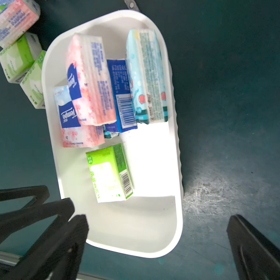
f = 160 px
Which of the dark blue pack at column 121, row 97 and the teal pack at column 146, row 77 is closer to the fingertips of the robot arm? The teal pack
